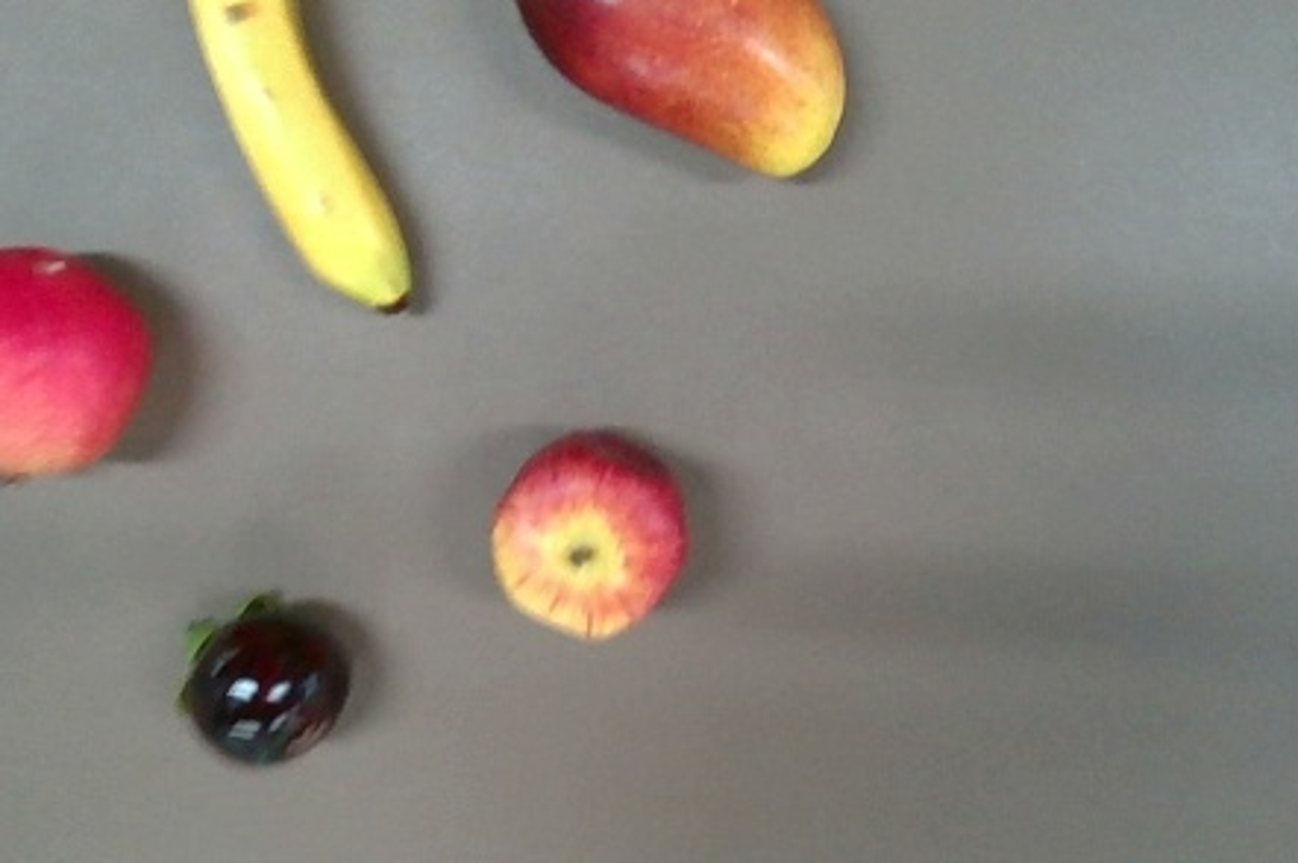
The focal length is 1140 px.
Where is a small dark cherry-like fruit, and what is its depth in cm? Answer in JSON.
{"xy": [268, 685], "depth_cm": 41.9}
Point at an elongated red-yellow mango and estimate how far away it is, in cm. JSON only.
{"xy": [676, 24], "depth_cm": 34.4}
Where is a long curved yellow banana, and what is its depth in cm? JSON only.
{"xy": [286, 60], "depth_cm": 37.5}
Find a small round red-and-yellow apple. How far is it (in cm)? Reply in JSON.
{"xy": [588, 535], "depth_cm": 38.0}
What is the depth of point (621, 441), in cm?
42.1
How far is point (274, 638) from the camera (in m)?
0.425
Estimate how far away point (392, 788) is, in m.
0.480
